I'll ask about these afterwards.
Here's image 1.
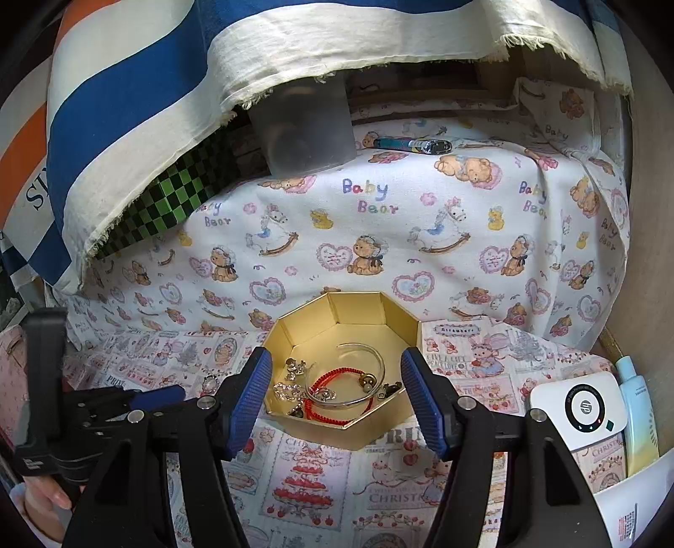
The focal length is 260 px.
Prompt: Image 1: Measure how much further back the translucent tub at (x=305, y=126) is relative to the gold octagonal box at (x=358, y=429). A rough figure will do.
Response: Around 33 millimeters

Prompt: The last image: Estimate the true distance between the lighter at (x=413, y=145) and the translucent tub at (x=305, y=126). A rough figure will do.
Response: Around 82 millimeters

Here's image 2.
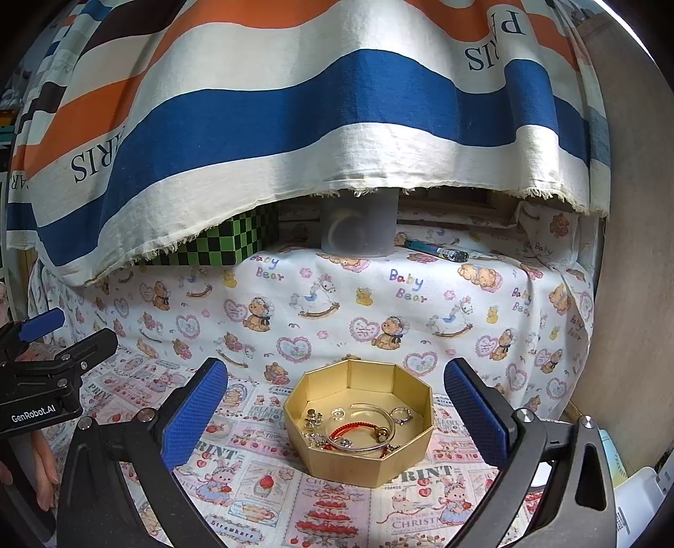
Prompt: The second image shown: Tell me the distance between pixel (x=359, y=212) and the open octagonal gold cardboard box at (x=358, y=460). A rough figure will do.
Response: Around 203 millimeters

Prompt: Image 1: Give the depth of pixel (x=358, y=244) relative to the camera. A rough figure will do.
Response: Around 198 millimeters

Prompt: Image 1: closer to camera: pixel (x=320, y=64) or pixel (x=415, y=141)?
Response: Pixel (x=320, y=64)

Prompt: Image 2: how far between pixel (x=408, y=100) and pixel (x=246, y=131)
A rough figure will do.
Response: Around 130 millimeters

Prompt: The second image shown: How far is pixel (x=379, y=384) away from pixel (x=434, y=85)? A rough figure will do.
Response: Around 292 millimeters

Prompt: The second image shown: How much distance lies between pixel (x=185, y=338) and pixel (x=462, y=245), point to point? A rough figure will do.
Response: Around 368 millimeters

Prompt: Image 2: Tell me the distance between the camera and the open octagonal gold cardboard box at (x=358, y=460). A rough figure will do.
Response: Around 139 millimeters

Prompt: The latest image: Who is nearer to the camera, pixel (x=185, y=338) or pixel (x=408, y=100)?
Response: Pixel (x=408, y=100)

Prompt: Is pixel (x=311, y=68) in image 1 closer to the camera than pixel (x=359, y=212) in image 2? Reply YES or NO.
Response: YES

